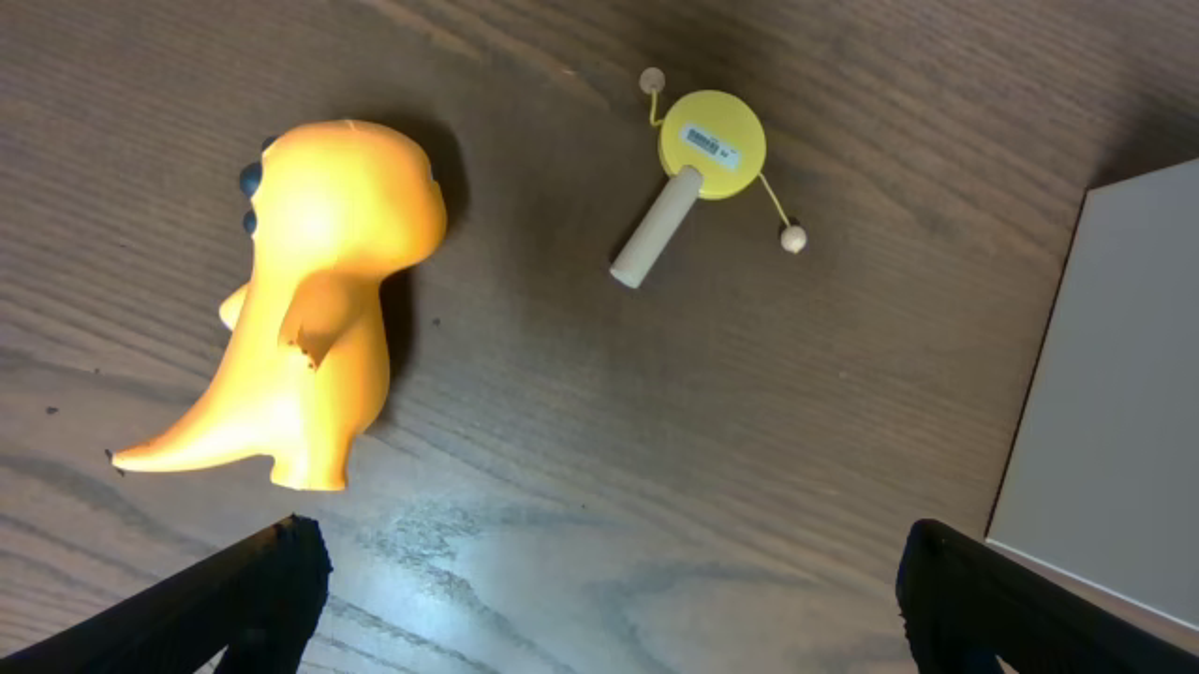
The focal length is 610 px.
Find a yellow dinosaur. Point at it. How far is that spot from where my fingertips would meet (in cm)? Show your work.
Where the fingertips would meet: at (598, 553), depth: about 9.5 cm
Yellow dinosaur: at (347, 216), depth: about 21.4 cm
Forward = object depth - fingertip depth = 21.4 - 9.5 = 11.9 cm
Right of the fingertips: about -9.0 cm
Down from the fingertips: about -7.7 cm
Distance = sqrt(forward^2 + right^2 + down^2) = sqrt(11.9^2 + (-9.0)^2 + (-7.7)^2) = 16.8 cm
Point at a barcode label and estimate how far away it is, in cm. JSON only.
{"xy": [697, 137], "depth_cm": 27.6}
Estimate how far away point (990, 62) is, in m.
0.30
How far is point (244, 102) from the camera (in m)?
0.27
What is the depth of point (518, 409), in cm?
27.6
